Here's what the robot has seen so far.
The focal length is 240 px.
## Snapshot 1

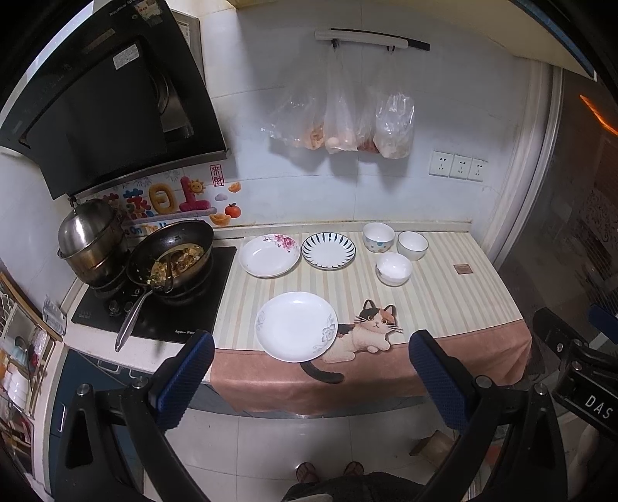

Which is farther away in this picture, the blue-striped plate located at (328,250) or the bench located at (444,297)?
the blue-striped plate
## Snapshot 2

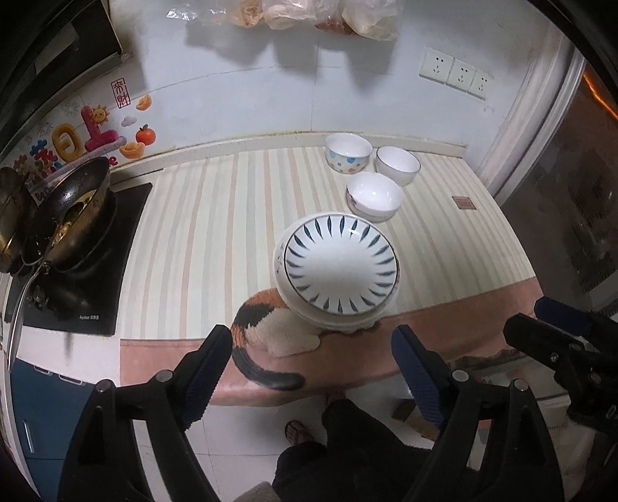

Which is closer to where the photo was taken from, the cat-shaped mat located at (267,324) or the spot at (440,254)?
the cat-shaped mat located at (267,324)
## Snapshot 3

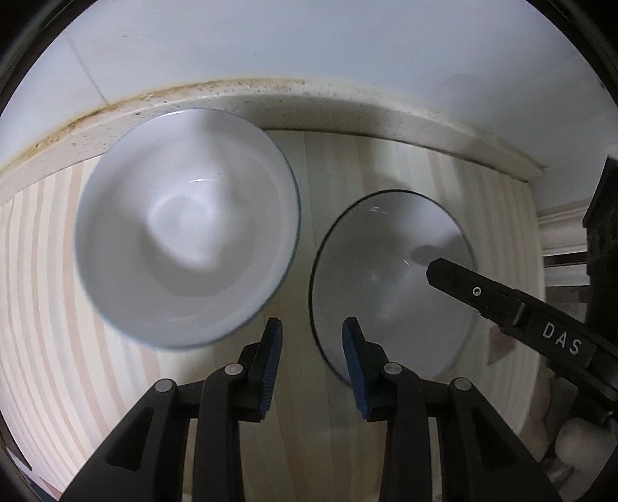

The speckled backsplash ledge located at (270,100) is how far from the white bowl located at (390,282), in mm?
roughly 174 mm
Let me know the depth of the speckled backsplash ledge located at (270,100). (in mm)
roughly 162 mm
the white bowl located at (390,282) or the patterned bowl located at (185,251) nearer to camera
the patterned bowl
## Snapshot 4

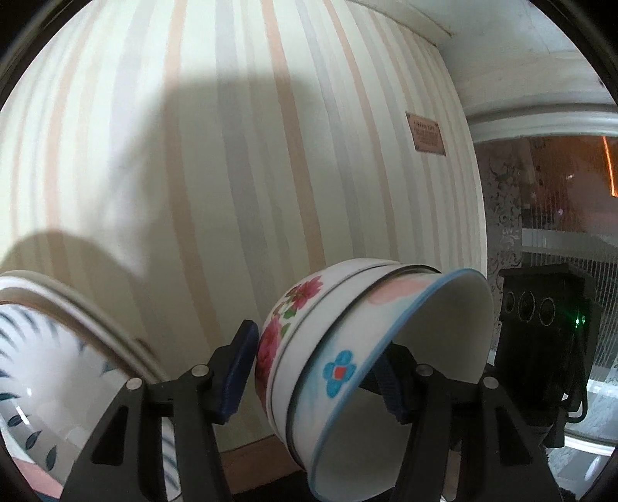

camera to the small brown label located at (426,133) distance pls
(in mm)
roughly 230 mm
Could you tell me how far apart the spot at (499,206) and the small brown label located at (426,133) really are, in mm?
roughly 355 mm
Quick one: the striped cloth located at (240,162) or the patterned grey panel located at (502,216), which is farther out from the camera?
the patterned grey panel
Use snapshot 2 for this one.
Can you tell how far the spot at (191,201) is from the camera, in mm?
roughly 468 mm
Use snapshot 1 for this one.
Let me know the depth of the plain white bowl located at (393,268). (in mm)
roughly 697 mm
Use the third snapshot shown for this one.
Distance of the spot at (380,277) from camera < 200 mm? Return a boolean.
true
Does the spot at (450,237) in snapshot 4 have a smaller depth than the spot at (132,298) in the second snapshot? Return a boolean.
true
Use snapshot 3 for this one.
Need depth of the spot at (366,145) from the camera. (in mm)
roughly 189 mm
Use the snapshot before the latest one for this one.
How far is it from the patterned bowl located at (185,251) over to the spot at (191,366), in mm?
roughly 83 mm
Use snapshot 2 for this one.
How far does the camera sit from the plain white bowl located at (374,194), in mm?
roughly 494 mm
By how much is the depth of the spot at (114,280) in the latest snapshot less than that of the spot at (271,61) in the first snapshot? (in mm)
361 mm
